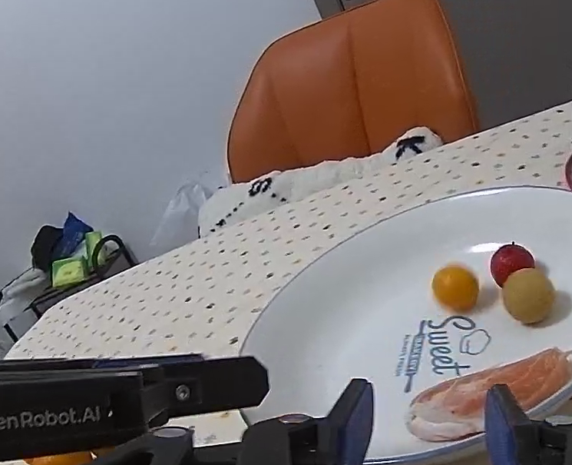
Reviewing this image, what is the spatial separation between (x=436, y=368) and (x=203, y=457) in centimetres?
19.3

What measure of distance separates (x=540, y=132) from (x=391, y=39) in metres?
0.385

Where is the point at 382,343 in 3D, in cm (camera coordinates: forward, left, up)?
(30.3, -5.1, -6.0)

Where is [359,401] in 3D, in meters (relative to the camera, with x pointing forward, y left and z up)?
(0.122, -0.015, -0.037)

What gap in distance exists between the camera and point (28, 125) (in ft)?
6.551

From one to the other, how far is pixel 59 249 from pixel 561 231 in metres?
2.016

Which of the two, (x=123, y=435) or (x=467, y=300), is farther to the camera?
(x=467, y=300)

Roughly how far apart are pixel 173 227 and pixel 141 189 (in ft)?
1.118

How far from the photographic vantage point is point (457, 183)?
0.451 meters

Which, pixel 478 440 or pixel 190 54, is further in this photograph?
pixel 190 54

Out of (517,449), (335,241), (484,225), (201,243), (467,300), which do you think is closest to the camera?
(517,449)

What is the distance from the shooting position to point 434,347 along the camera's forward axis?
0.277 meters

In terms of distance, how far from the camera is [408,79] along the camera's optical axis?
0.785 m

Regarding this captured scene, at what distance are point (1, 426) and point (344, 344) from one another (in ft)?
0.726

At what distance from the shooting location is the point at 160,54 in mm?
1808

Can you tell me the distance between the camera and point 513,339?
0.254 meters

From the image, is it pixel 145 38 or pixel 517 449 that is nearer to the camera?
pixel 517 449

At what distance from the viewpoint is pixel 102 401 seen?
143mm

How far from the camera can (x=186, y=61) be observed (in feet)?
5.919

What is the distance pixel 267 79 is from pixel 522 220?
0.733 metres

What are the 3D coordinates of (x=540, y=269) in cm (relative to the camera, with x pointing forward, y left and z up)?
(27.9, -13.2, -1.9)

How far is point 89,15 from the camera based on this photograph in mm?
1788

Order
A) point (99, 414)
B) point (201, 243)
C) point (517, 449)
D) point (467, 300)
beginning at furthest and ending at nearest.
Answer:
point (201, 243) > point (467, 300) > point (99, 414) > point (517, 449)
